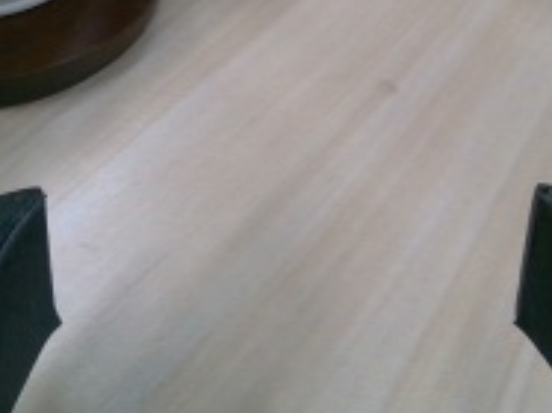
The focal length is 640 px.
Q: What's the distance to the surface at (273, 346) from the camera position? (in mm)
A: It's roughly 138mm from the lens.
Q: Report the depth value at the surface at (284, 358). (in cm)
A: 13.7cm.
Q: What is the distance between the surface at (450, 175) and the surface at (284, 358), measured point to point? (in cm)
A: Straight line: 7.5cm.
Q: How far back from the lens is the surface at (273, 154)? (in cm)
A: I'd estimate 16.4cm.
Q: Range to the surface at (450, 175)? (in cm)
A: Estimated at 18.1cm.
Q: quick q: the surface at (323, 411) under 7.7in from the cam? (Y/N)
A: Y
